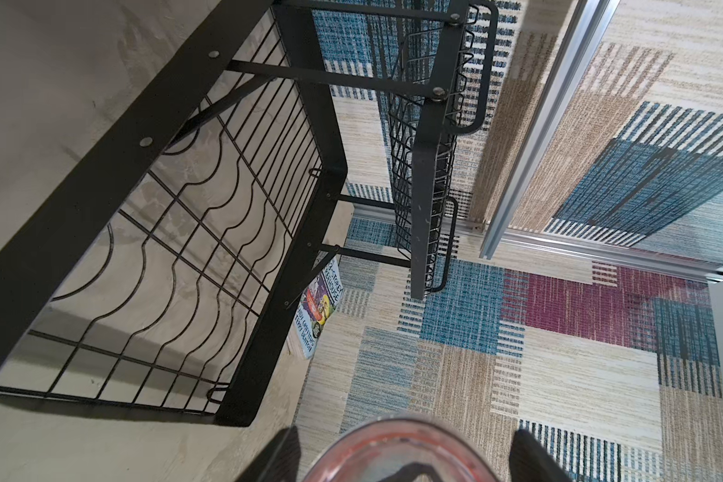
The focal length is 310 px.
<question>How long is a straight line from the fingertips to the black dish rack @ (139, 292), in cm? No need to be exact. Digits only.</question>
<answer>30</answer>
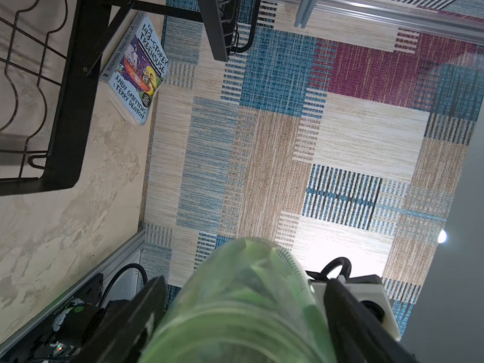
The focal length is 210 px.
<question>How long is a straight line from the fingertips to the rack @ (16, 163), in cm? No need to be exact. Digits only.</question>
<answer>34</answer>
